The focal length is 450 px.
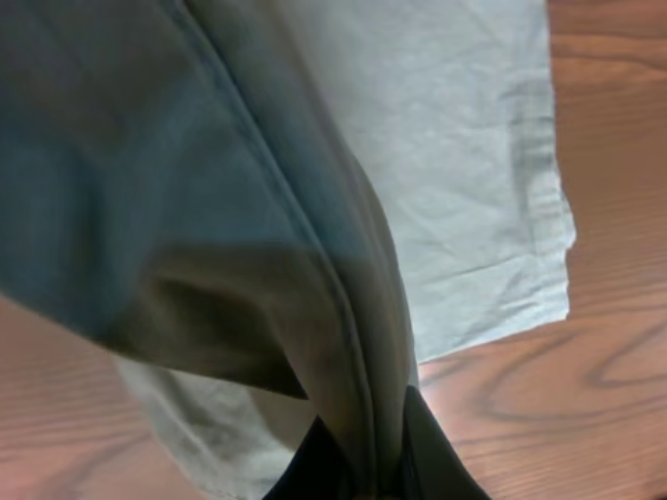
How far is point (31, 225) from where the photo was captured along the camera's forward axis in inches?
10.73

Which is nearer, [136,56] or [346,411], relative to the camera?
[346,411]

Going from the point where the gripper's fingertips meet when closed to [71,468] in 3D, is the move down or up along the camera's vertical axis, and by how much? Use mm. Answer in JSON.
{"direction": "down", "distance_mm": 110}

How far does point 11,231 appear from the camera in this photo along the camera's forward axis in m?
0.272

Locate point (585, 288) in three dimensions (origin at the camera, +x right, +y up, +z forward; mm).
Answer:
(190, -29, 323)

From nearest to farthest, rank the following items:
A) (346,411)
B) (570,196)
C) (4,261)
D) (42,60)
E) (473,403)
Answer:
1. (346,411)
2. (42,60)
3. (4,261)
4. (570,196)
5. (473,403)

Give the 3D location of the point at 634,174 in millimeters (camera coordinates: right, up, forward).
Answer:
(217, 55, 305)

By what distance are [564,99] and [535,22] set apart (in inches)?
2.06

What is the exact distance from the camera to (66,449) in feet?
1.004

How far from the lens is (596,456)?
36.4cm

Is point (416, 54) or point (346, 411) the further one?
point (416, 54)

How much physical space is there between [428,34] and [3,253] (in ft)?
0.914

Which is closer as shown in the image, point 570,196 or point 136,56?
point 136,56

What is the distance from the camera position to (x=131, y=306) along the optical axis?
27.9 cm

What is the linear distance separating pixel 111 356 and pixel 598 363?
35.3cm

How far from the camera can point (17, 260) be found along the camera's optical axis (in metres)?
0.276

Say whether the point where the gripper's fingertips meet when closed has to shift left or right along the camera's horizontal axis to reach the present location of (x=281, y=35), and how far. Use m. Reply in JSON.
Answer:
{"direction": "left", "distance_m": 0.037}

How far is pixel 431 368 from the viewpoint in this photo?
1.064 feet

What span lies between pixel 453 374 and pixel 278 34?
255 millimetres

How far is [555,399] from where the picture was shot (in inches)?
13.54

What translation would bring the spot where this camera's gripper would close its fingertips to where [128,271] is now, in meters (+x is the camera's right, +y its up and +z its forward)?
(-0.127, 0.021, 0.180)

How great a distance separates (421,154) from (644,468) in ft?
1.150

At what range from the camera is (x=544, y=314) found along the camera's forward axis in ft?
1.062

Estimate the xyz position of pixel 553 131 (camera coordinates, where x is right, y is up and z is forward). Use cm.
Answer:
(14.8, 8.0, 29.0)

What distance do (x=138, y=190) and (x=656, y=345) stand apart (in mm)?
399

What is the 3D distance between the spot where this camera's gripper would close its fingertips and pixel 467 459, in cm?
30.2

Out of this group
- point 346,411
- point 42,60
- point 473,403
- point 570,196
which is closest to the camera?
point 346,411
